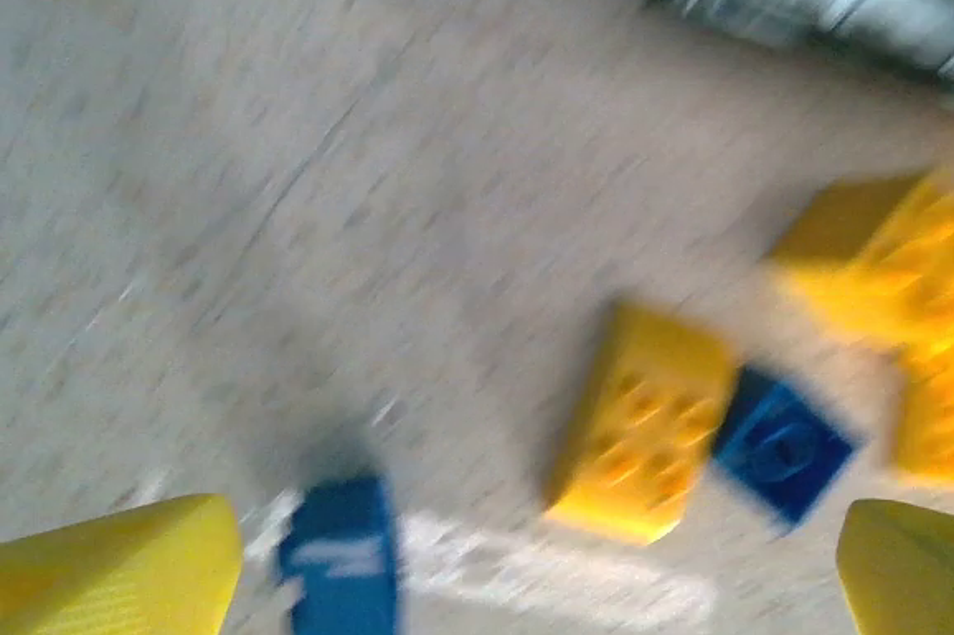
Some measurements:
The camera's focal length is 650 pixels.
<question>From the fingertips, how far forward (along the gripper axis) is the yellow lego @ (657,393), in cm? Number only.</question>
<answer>6.6</answer>
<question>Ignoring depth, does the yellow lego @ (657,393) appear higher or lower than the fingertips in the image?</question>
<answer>higher</answer>
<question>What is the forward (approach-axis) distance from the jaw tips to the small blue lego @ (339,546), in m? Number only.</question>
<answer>0.032</answer>
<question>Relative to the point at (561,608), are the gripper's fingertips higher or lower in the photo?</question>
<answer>higher</answer>
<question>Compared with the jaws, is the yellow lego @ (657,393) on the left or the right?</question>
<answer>right</answer>
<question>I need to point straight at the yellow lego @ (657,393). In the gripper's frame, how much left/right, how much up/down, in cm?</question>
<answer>right by 3.0 / down by 2.3</answer>
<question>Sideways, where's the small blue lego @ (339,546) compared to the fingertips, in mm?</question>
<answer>left by 44</answer>
